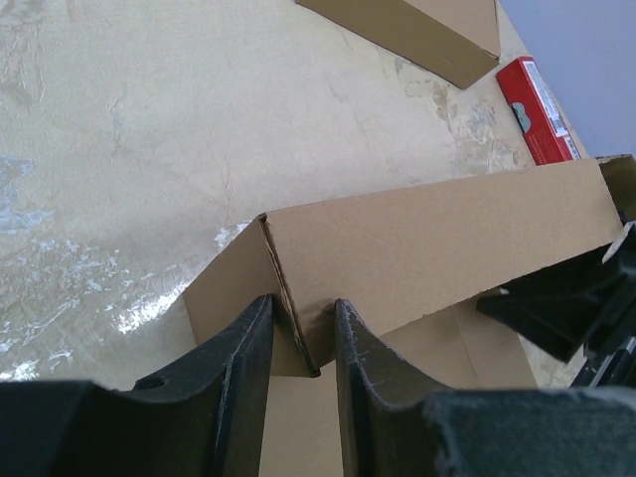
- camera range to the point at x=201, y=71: 352mm
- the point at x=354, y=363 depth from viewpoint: 86mm
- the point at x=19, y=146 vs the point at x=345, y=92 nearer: The point at x=19, y=146
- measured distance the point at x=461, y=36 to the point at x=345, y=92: 165mm
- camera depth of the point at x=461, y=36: 458mm
